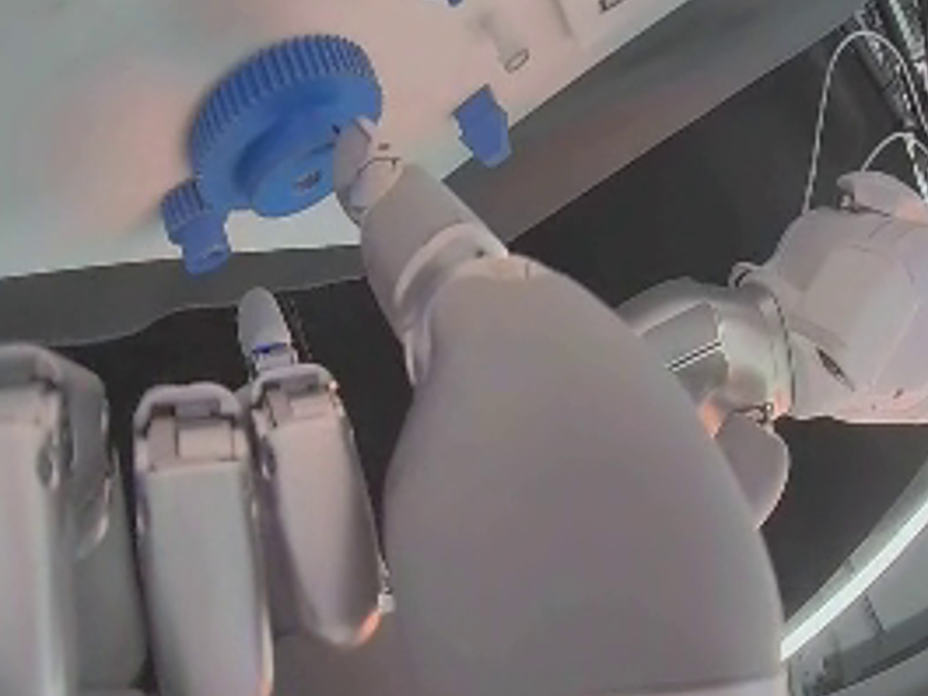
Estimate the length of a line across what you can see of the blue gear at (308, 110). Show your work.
Actual size ≈ 5.8 cm
Opposite edges: (199, 193), (370, 65)
Apparent size = √((370 - 199)² + (193 - 65)²) = 214 px
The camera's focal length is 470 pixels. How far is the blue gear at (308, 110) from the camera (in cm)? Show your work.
Depth = focal length · actual size / apparent size = 470 · 5.8 / 214 = 12.7 cm
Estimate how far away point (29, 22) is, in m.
0.065
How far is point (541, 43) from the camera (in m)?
0.184
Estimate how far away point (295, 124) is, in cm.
12.3
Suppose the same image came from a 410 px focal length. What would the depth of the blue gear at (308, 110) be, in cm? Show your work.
Depth = focal length · actual size / apparent size = 410 · 5.8 / 214 = 11.1 cm
